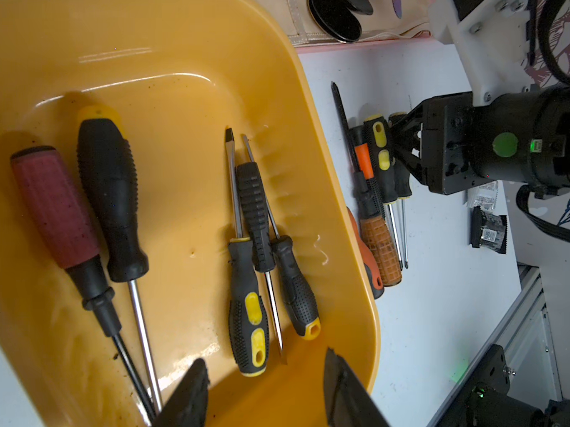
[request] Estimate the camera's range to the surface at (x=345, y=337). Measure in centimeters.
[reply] The surface at (x=345, y=337) appears at a camera distance of 20.4 centimeters.
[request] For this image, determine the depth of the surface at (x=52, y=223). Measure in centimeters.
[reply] The camera is separated from the surface at (x=52, y=223) by 12.3 centimeters.
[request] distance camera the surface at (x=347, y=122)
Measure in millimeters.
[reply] The z-distance from the camera to the surface at (x=347, y=122) is 276 millimeters.
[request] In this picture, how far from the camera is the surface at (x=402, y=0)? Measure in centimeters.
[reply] Along the camera's viewing axis, the surface at (x=402, y=0) is 32.3 centimeters out.
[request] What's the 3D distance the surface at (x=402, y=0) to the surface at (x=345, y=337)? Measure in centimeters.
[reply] From the surface at (x=402, y=0) to the surface at (x=345, y=337) it is 34.2 centimeters.
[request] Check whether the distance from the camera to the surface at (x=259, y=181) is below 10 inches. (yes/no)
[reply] Yes
